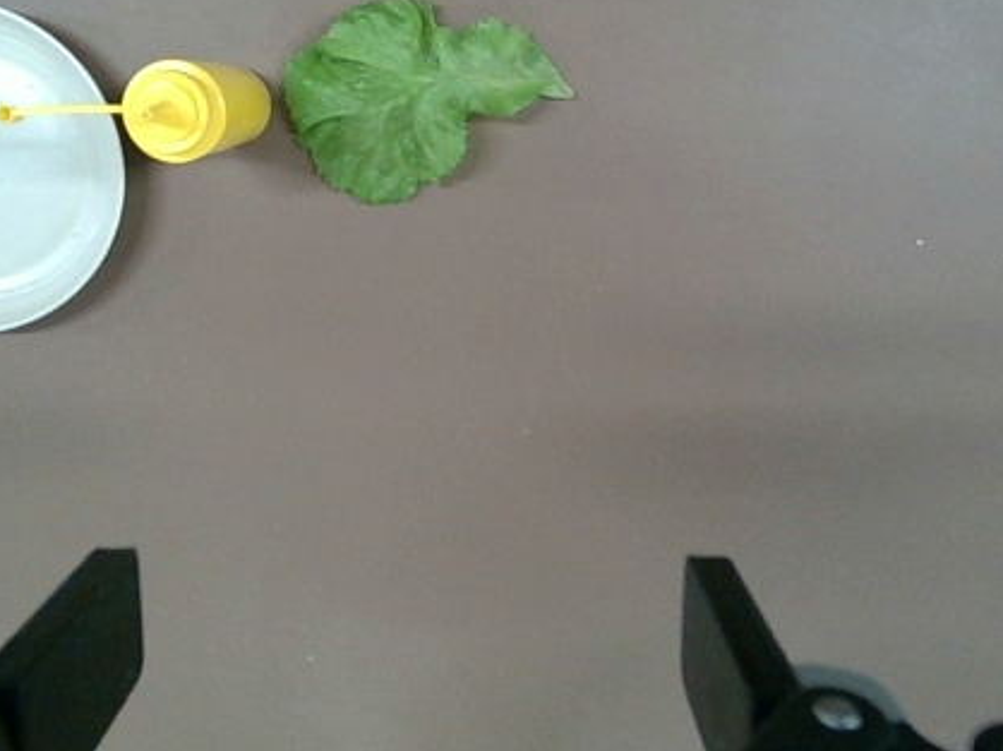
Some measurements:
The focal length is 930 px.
The real-world width of the leaf is close to 141 mm.
